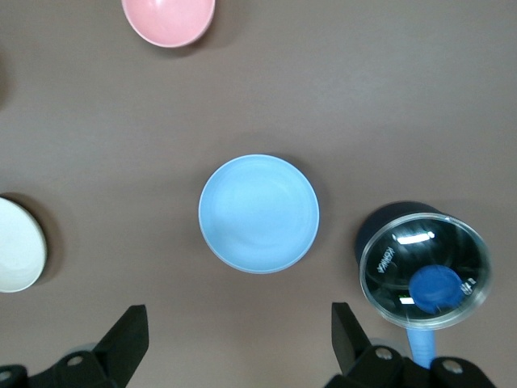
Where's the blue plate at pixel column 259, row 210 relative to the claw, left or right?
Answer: I'd say right.
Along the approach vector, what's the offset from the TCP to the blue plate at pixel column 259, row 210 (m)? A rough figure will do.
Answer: Looks like 0.37 m.
